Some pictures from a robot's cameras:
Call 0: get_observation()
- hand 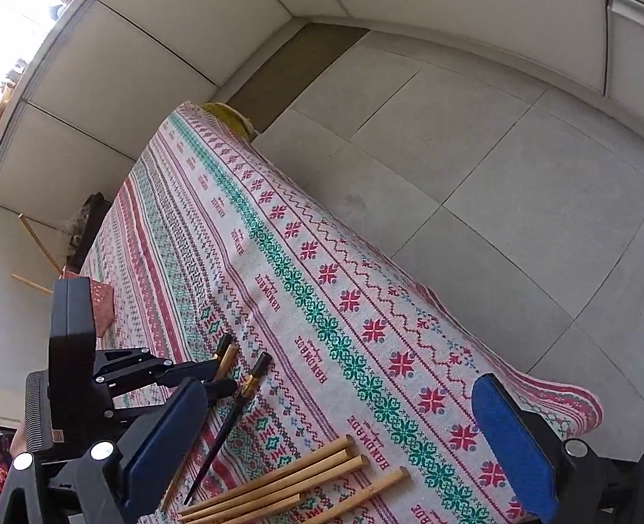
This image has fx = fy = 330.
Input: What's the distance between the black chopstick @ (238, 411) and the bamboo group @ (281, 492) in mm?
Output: 76 millimetres
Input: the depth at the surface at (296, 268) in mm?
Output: 253 millimetres
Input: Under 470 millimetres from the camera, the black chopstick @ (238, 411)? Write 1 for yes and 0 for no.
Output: 1
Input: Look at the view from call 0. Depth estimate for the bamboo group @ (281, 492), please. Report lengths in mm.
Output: 192 millimetres
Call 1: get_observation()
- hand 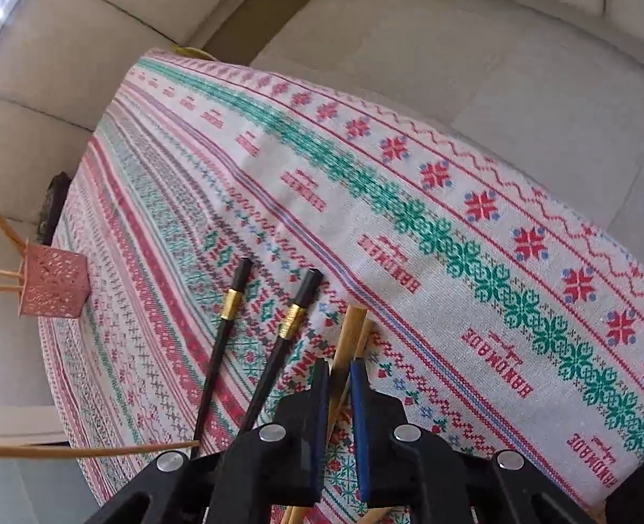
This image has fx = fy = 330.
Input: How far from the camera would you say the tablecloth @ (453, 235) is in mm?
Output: 138 millimetres
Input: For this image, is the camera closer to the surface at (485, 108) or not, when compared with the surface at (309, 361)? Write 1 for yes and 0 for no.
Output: 0
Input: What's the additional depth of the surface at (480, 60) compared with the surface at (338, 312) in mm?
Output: 292 millimetres
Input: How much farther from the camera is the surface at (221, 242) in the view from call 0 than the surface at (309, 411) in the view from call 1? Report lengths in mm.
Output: 237 millimetres
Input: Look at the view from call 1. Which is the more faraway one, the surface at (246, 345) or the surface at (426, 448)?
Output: the surface at (246, 345)
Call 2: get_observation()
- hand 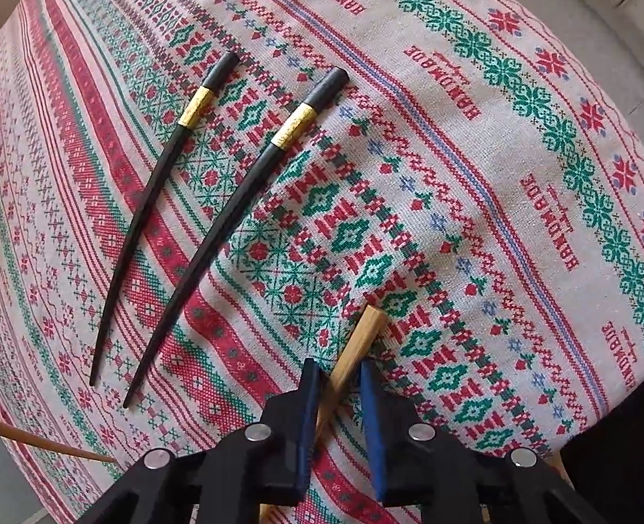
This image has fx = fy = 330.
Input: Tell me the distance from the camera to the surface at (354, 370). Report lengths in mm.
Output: 111 millimetres
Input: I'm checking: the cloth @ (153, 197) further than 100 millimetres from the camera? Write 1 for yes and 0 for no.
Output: 1
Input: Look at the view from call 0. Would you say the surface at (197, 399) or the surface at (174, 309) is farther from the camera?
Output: the surface at (174, 309)
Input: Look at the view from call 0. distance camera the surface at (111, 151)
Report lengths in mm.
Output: 979 millimetres
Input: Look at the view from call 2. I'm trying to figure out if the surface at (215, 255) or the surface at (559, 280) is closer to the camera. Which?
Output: the surface at (559, 280)
